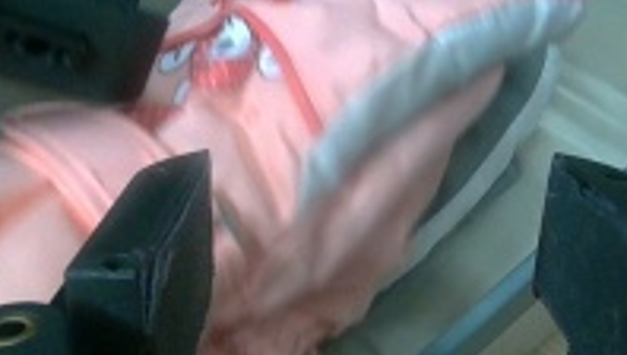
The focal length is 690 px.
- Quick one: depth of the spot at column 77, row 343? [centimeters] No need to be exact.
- It's 7 cm away.
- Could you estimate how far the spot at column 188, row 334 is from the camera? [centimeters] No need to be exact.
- Somewhere near 9 cm.
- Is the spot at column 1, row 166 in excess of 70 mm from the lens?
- Yep.
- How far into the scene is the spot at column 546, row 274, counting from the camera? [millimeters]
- Its depth is about 105 mm.
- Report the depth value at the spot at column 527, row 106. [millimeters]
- It's about 218 mm away.
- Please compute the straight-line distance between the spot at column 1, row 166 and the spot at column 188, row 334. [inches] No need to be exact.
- Roughly 3 in.
